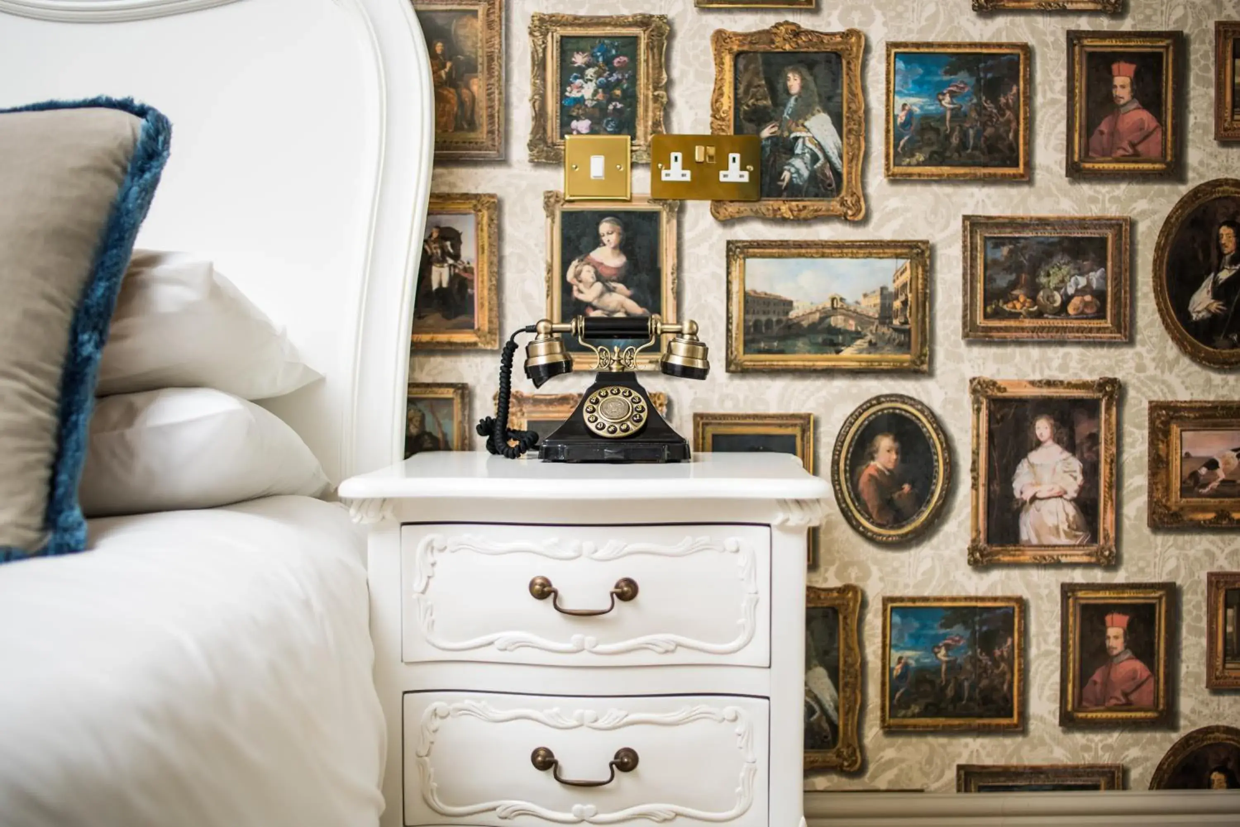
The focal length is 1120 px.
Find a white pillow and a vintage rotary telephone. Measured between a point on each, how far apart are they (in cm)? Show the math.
White pillow: pixel (190, 453), depth ≈ 123.4 cm
Vintage rotary telephone: pixel (604, 400), depth ≈ 144.0 cm
Offset in the image plane ≈ 45.6 cm
Depth offset = 144.0 − 123.4 = 20.6 cm
Distance = √(offset in the image plane² + depth offset²) = √(45.6² + 20.6²) = 50.0 cm
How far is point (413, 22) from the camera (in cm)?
157.3
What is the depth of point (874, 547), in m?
1.652
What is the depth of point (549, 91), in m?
1.632
